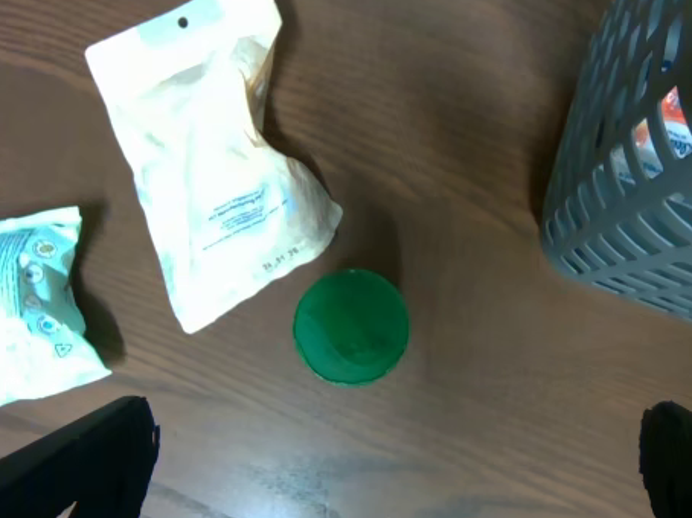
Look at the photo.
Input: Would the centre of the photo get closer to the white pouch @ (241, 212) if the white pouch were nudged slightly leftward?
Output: No.
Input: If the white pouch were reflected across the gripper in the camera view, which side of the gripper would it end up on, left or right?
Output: Right.
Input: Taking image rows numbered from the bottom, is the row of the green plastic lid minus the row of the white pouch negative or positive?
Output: Negative.
